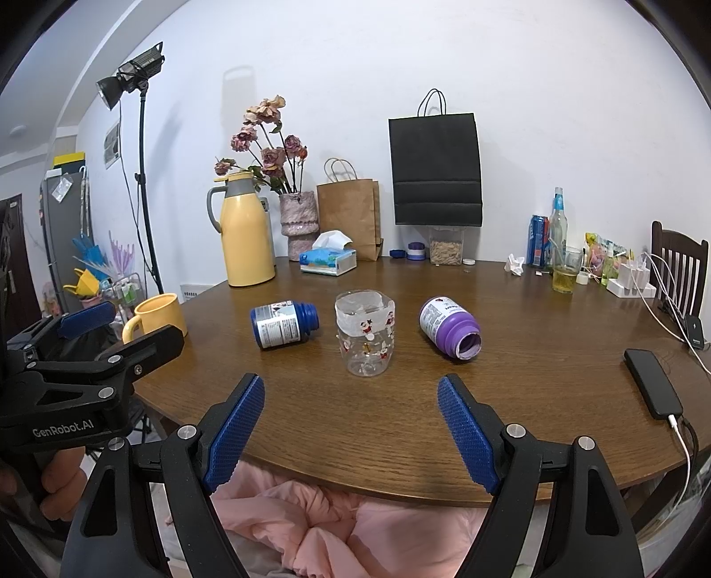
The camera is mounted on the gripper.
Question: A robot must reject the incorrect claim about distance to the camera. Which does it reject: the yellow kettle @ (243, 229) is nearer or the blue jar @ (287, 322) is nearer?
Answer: The yellow kettle is nearer.

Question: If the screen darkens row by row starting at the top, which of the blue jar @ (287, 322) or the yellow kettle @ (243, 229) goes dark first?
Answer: The yellow kettle.

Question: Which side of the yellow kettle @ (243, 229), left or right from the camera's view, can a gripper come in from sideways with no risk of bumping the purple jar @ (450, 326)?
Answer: Left.

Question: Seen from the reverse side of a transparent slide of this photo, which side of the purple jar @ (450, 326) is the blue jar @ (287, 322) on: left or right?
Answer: Right.

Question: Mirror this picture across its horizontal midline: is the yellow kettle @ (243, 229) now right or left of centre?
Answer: Left.

